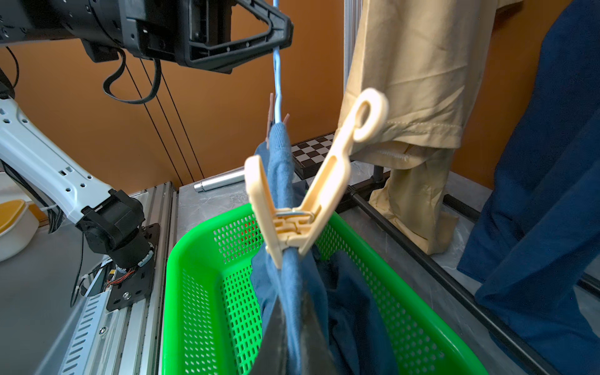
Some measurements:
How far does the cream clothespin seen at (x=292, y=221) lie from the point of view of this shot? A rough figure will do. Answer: 0.08 m
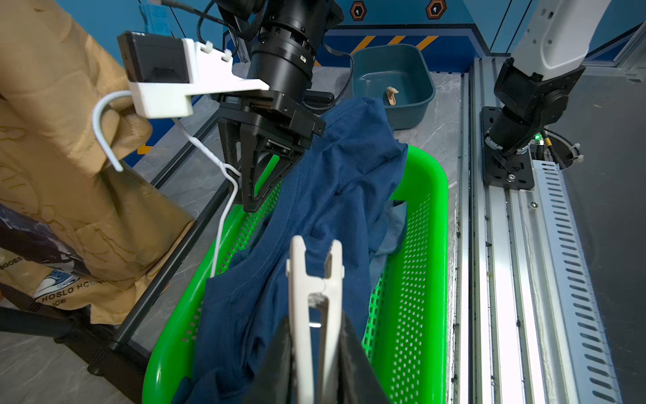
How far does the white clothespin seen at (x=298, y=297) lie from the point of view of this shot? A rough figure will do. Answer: 0.08 m
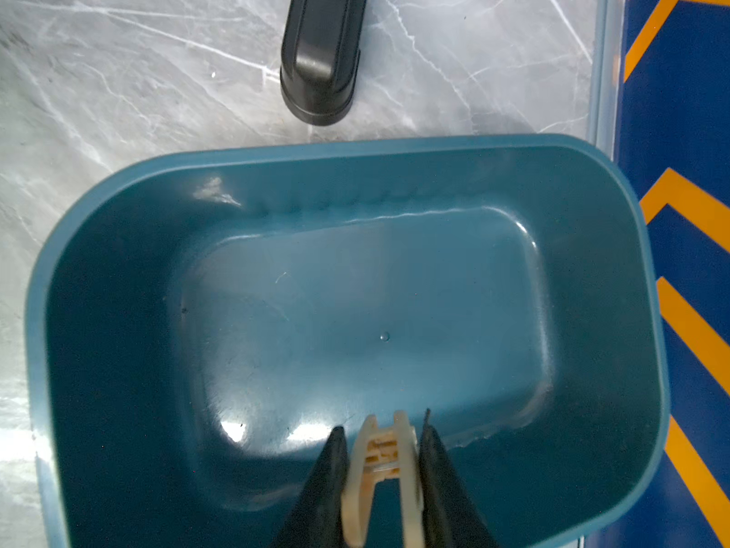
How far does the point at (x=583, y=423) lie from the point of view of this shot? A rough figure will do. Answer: 0.17 m
